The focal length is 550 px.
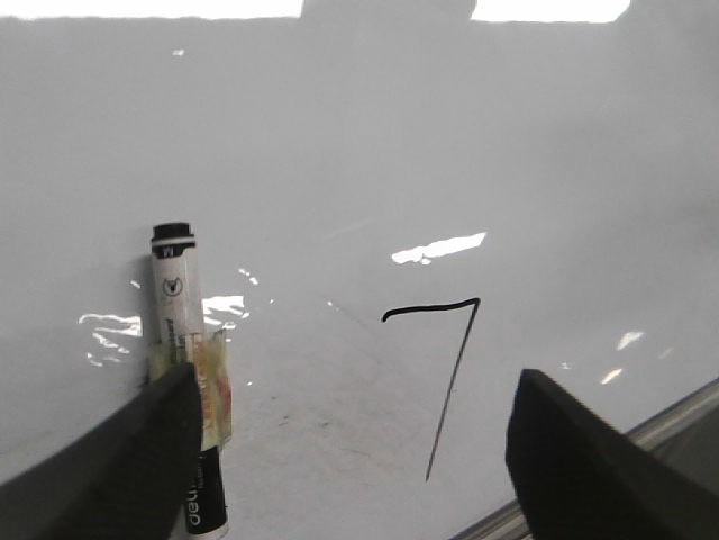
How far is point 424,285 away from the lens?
28.9 cm

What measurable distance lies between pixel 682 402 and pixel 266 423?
0.314 metres

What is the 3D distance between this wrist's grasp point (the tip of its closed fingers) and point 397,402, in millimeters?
167

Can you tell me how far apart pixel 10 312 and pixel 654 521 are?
0.201 metres

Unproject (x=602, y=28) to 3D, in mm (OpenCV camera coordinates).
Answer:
(162, -146, 373)

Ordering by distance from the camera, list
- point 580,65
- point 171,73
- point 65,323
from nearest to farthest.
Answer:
point 65,323 → point 171,73 → point 580,65

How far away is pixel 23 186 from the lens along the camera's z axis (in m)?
0.198

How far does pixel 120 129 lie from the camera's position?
0.216 meters

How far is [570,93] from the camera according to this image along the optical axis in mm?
355

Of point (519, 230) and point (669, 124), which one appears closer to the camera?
point (519, 230)

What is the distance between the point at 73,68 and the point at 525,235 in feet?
0.804

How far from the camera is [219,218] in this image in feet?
0.770

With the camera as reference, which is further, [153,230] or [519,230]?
[519,230]

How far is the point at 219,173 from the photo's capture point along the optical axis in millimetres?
236

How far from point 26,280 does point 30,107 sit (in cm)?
6.2

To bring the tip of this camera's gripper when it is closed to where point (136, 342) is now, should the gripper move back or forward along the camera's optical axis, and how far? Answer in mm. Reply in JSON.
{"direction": "forward", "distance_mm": 98}

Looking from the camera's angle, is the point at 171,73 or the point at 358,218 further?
the point at 358,218

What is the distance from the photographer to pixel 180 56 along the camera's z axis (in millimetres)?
229

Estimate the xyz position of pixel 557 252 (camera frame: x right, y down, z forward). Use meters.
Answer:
(0.122, 0.003, 0.343)

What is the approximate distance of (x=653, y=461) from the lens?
82 millimetres

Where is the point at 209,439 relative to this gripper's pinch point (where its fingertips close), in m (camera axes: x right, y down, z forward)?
(-0.053, 0.034, 0.080)

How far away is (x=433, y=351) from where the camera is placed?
0.952 ft

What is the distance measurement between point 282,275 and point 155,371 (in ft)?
0.222

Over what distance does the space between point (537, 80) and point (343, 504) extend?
262mm

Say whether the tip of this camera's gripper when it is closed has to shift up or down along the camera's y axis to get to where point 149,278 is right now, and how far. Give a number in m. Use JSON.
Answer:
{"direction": "up", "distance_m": 0.021}

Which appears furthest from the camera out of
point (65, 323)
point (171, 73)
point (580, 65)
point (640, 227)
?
point (640, 227)

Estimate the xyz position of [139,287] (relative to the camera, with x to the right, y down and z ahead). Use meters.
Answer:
(-0.086, 0.015, 0.216)
